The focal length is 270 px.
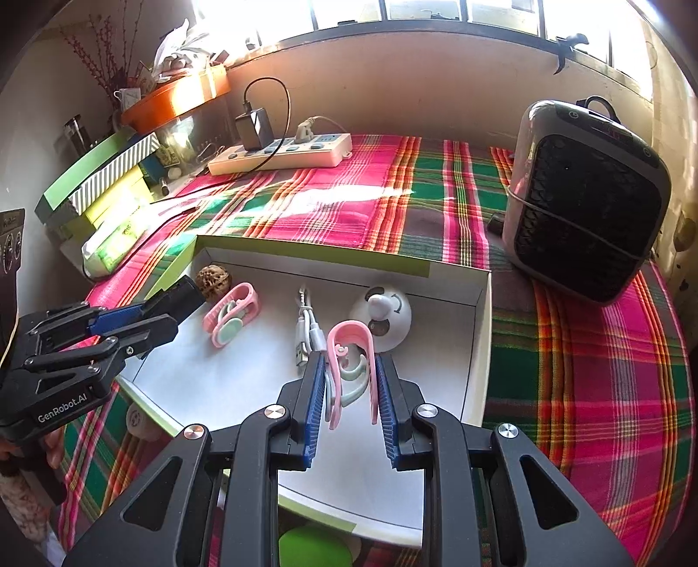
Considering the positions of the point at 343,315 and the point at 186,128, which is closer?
the point at 343,315

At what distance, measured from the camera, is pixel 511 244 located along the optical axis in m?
0.165

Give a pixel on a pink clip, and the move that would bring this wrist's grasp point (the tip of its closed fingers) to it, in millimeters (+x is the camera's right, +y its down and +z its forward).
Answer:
[352,329], offset (1, -20, -6)

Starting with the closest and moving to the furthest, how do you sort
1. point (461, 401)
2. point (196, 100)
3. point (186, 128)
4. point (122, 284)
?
1. point (461, 401)
2. point (122, 284)
3. point (196, 100)
4. point (186, 128)

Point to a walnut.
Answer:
[213, 279]

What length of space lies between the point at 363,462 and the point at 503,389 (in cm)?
8.9

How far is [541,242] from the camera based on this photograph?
5.67 inches

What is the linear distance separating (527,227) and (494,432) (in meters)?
0.143

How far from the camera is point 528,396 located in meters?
0.124

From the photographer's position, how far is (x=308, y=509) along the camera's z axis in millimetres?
84

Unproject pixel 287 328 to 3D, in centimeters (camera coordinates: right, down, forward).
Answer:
(-4.0, 2.4, 17.9)

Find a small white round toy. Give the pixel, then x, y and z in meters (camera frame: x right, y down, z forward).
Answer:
(386, 314), at (0.022, 0.012, 0.148)

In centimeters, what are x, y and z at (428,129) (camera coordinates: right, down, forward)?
(14.9, -29.9, 40.9)

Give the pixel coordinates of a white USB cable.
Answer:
(308, 336)

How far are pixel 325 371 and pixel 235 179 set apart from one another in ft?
1.236

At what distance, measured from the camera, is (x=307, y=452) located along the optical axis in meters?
0.064

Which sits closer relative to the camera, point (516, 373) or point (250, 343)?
point (516, 373)

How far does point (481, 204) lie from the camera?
24.3 centimetres

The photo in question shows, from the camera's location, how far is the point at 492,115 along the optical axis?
337mm

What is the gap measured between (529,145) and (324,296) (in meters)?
0.173

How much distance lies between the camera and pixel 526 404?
0.121 metres

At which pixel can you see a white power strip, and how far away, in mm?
[284, 155], 341 mm
